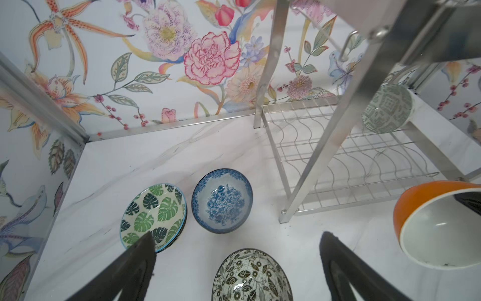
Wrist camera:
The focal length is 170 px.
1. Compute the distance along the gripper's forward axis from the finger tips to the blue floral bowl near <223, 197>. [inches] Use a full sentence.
Measured along the approach axis, the fingertips are short of the blue floral bowl near <223, 197> by 8.6 inches.
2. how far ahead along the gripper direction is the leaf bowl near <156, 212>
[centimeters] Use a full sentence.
Ignoring sideways offset, the leaf bowl near <156, 212> is ahead of the fingertips along the approach axis by 19.6 centimeters.
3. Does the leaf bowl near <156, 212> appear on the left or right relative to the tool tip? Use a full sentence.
With the gripper as reference, the leaf bowl near <156, 212> sits to the left.
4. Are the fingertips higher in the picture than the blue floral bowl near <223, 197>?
No.
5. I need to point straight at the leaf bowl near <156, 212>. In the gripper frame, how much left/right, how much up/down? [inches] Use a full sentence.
The alignment correction needed for the leaf bowl near <156, 212> in the gripper's own frame is 6.8 inches to the left and 7.4 inches down.
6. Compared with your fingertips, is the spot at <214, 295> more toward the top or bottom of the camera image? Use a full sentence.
The spot at <214, 295> is closer to the bottom edge than the fingertips.
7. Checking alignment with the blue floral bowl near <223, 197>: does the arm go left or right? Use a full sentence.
To reach the blue floral bowl near <223, 197>, the hand has to go left.
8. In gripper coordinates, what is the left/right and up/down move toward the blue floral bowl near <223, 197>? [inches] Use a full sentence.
Aligning the claw with the blue floral bowl near <223, 197> in gripper coordinates takes 1.3 inches to the left and 6.6 inches down.
